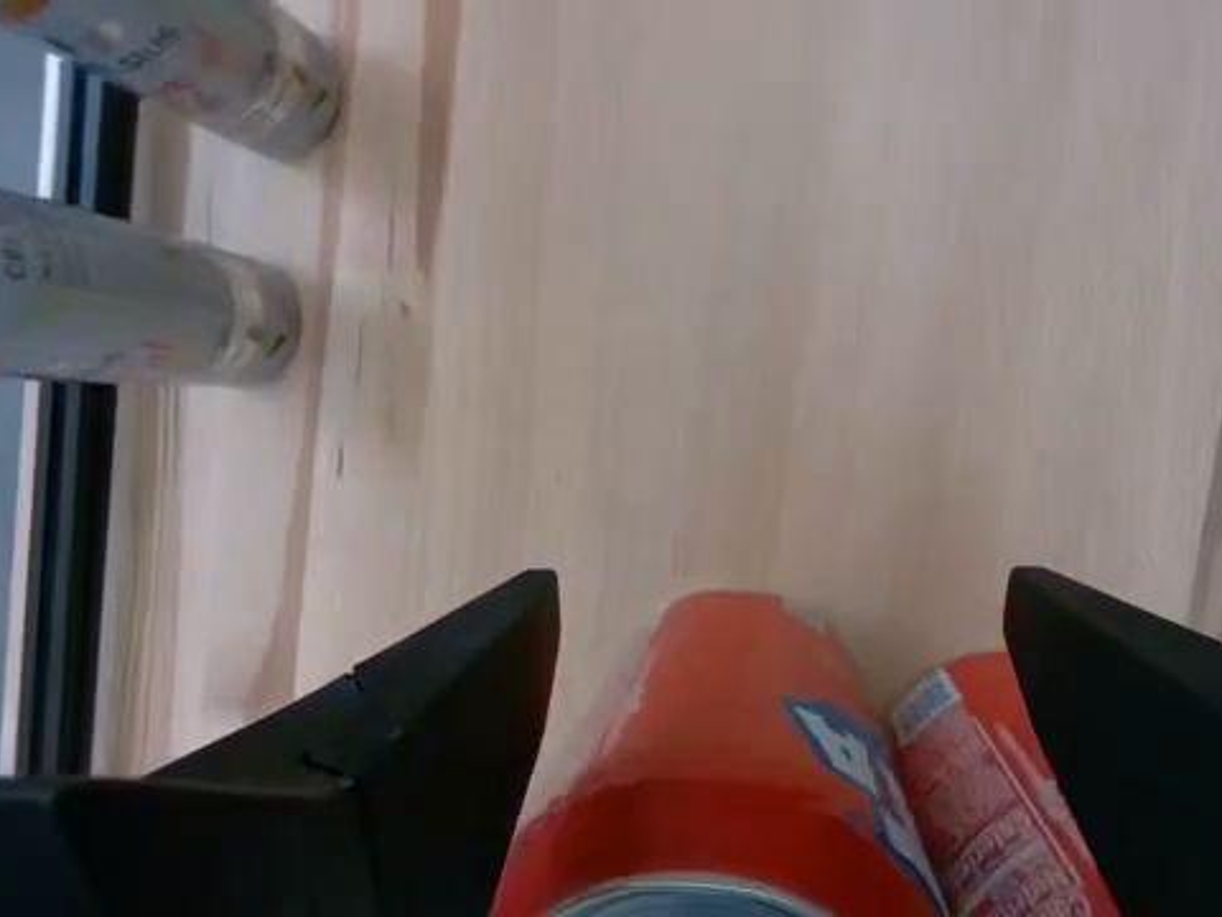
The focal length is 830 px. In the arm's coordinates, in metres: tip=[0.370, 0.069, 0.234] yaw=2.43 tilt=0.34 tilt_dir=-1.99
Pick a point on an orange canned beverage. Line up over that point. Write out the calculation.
Orange canned beverage: at (1006, 849)
Where the gripper would land: (797, 534)
Error right in the picture ≈ 0.033 m
Error up in the picture ≈ -0.041 m
Picture right, in the arm's axes = (cos(yaw), sin(yaw)) = (cos(2.43), sin(2.43)) = (-0.757, 0.653)
Picture up, in the arm's axes = (-sin(yaw), cos(yaw)) = (-0.653, -0.757)
Move = error right × picture right + error up × picture up = 0.033 × (-0.757, 0.653) + (-0.041) × (-0.653, -0.757) = (0.002, 0.053) m
Goal = tip + move = (0.370, 0.069) + (0.002, 0.053) = (0.372, 0.122) m
Length of the move = √(0.002² + 0.053²) = 0.053 m
Lined up before the move (within 0.02 m)? 0.053 ≥ 0.02, so no
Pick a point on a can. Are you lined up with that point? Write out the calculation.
Can: at (44, 294)
Where the gripper would land: (797, 534)
Error right in the picture ≈ -0.212 m
Error up in the picture ≈ 0.065 m
Picture right, in the arm's axes = (cos(yaw), sin(yaw)) = (cos(2.43), sin(2.43)) = (-0.757, 0.653)
Picture up, in the arm's axes = (-sin(yaw), cos(yaw)) = (-0.653, -0.757)
Move = error right × picture right + error up × picture up = -0.212 × (-0.757, 0.653) + 0.065 × (-0.653, -0.757) = (0.118, -0.188) m
Goal = tip + move = (0.370, 0.069) + (0.118, -0.188) = (0.488, -0.119) m
Length of the move = √(0.118² + (-0.188)²) = 0.222 m
Lined up (within 0.02 m)? 0.222 ≥ 0.02, so no
